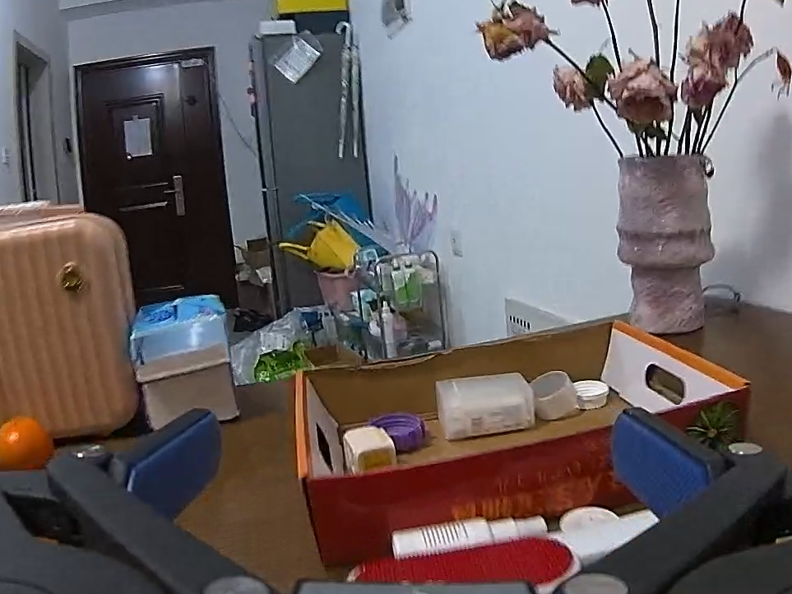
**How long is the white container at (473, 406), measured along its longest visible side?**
about 8.8 centimeters

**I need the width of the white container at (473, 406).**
about 5.5 centimeters

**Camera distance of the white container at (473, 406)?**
about 53.9 centimeters

